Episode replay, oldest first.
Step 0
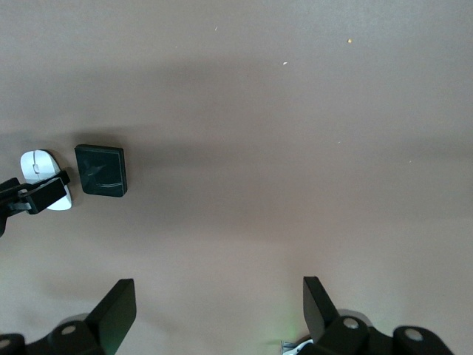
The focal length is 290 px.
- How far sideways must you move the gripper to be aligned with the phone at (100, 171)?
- left: 20.5 cm
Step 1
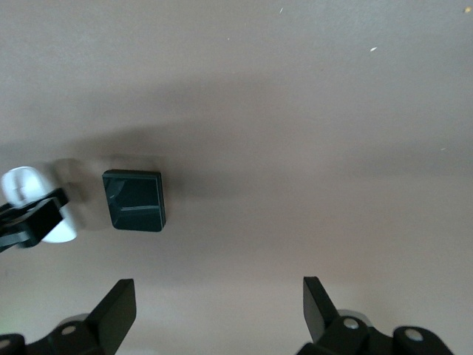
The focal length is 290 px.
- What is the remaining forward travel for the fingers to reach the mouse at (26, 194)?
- 19.5 cm
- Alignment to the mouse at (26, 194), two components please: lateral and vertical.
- left: 25.2 cm, up: 1.7 cm
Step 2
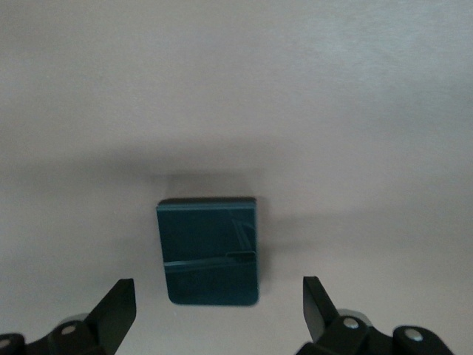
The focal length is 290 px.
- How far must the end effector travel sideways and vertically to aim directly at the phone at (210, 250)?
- left: 0.9 cm, up: 0.3 cm
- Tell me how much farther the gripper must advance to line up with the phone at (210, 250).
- 4.2 cm
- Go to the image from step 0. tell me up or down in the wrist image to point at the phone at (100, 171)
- up
